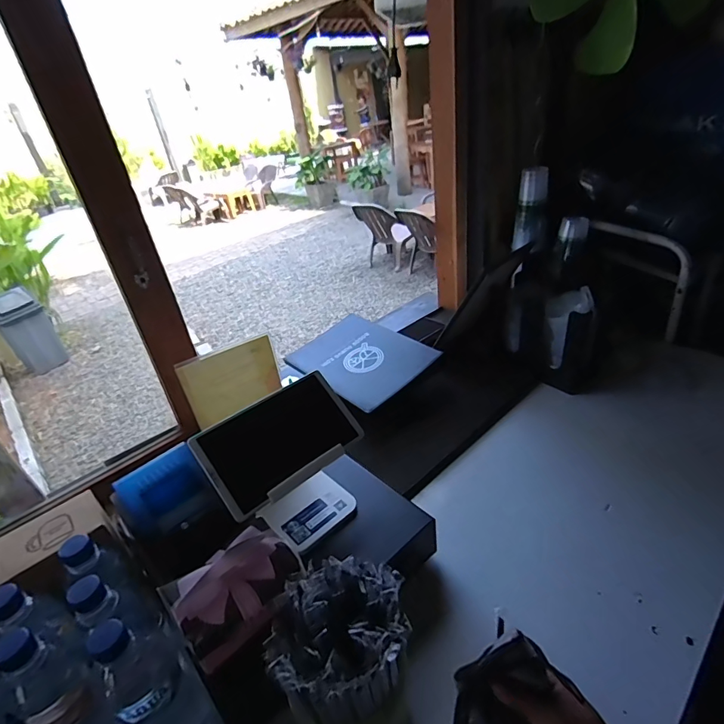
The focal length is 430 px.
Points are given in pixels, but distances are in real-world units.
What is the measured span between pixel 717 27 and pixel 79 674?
63.00 inches

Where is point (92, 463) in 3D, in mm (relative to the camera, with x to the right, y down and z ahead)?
(-1510, 567, 2439)

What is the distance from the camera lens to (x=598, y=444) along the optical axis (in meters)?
0.812

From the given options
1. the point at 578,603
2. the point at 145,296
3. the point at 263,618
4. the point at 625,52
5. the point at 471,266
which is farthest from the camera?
the point at 471,266

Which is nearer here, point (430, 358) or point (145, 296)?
point (145, 296)

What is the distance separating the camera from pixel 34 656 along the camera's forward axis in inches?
16.00

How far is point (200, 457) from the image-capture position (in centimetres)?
54.6

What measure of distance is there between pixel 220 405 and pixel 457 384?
0.555 m

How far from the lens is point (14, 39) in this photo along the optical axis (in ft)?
1.698

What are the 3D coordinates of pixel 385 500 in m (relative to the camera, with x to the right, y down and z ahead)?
(0.035, 0.206, 0.647)

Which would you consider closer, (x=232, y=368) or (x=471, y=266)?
(x=232, y=368)

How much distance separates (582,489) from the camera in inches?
28.99

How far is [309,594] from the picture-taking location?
16.60 inches

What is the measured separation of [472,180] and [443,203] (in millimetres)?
85

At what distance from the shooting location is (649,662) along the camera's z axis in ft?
1.756

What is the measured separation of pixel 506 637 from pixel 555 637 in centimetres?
24.7

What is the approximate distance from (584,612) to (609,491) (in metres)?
0.213

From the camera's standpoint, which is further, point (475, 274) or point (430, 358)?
point (475, 274)

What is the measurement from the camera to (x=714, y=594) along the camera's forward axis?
56.6 cm

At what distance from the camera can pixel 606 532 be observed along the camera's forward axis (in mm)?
657

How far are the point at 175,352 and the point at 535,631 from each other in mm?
709

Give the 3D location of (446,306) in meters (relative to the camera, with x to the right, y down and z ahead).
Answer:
(0.237, -0.155, 1.222)

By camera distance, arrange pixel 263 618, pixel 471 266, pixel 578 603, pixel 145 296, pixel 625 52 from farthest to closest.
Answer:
1. pixel 471 266
2. pixel 625 52
3. pixel 145 296
4. pixel 578 603
5. pixel 263 618
